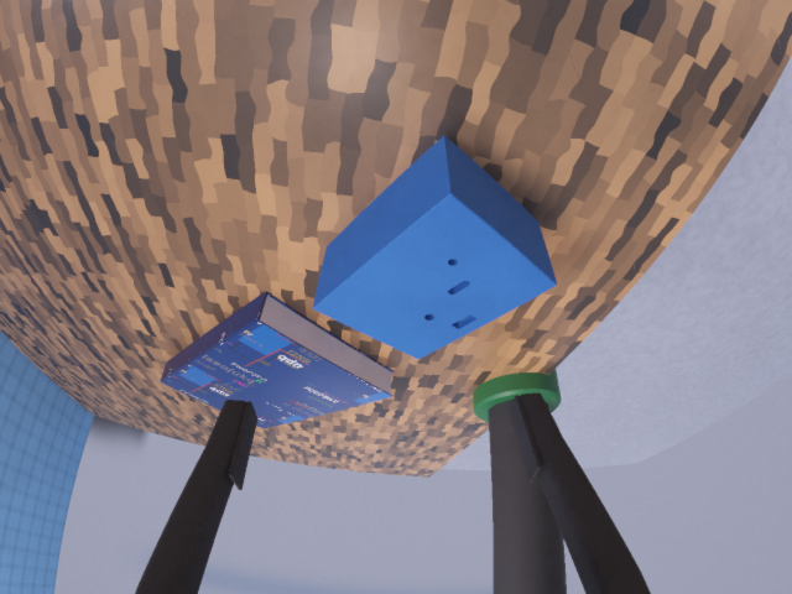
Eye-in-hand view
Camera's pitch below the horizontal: 38°
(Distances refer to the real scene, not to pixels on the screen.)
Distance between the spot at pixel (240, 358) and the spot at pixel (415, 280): 18.4 cm
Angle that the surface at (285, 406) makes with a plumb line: 90°
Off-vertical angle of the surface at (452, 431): 90°
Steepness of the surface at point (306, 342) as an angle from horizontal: 88°
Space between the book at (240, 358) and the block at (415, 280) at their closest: 6.6 cm
